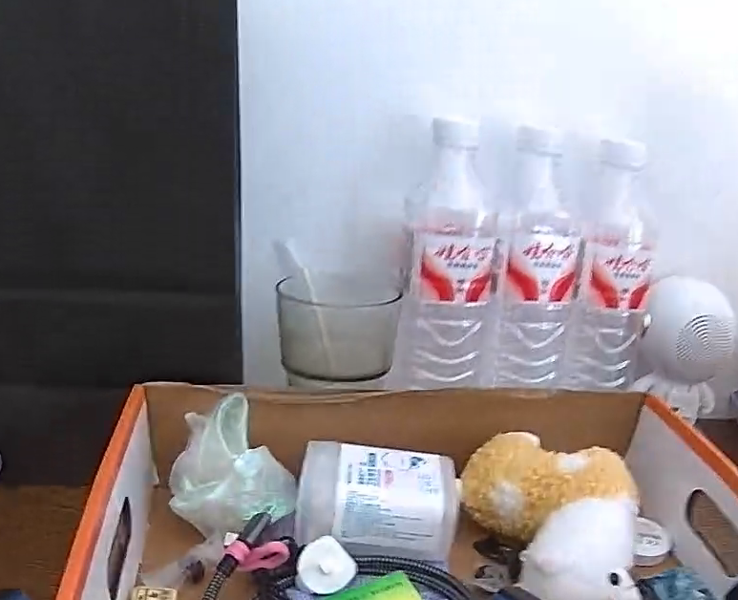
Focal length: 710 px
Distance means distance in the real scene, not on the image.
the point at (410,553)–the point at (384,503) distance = 1.2 inches
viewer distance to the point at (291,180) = 19.7 inches
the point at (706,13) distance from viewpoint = 19.5 inches
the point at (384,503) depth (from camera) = 13.7 inches
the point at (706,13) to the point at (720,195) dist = 5.9 inches
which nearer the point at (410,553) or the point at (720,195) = the point at (410,553)
